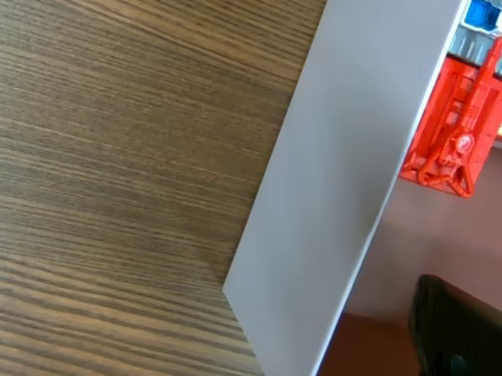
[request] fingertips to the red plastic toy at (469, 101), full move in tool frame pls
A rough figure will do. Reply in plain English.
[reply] Go 4 inches to the right, 0 inches up and 3 inches forward.
